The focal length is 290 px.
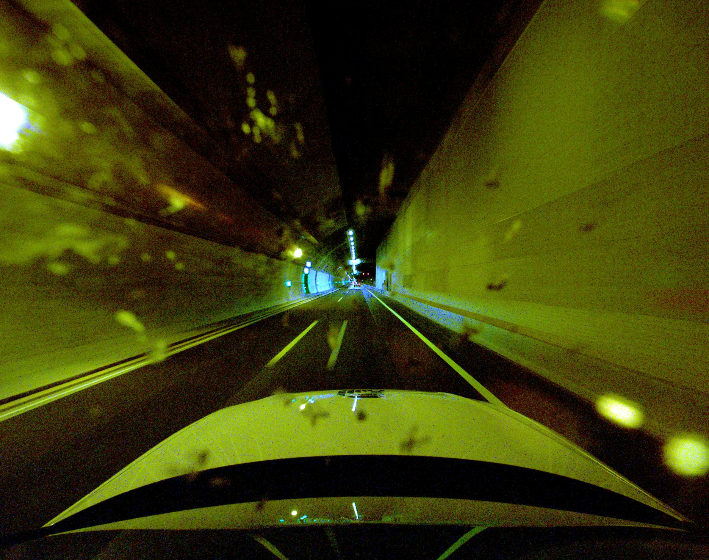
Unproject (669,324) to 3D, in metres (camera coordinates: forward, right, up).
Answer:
(3.41, 3.77, -0.52)

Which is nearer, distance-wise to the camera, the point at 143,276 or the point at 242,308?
the point at 143,276

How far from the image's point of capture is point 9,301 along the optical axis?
4.75 metres

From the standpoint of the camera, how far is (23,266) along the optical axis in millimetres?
4942

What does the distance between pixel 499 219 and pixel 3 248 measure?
999 centimetres

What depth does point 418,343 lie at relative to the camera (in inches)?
277

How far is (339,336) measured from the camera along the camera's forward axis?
8120 mm

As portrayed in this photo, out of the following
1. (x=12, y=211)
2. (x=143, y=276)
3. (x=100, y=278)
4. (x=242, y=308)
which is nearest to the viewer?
(x=12, y=211)

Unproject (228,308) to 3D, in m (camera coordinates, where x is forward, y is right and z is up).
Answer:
(12.27, -5.33, -1.19)

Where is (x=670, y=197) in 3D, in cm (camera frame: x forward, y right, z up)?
(339, 376, 97)

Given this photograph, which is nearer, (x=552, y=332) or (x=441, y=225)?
(x=552, y=332)

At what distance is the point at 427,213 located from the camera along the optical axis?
15.8m

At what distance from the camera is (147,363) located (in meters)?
5.62

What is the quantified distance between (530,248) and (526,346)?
2381 mm

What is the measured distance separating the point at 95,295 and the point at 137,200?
91.7 inches

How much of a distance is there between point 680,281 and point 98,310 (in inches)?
385

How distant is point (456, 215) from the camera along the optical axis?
35.9 feet

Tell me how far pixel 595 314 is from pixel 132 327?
31.3 feet

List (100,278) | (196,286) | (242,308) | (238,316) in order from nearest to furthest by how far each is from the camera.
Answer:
(100,278)
(196,286)
(238,316)
(242,308)

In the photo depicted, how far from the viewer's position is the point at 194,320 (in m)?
9.60

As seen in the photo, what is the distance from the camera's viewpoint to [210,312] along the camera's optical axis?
35.4 ft

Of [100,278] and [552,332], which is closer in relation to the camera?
[552,332]

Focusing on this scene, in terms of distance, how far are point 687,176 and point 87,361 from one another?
9479 mm
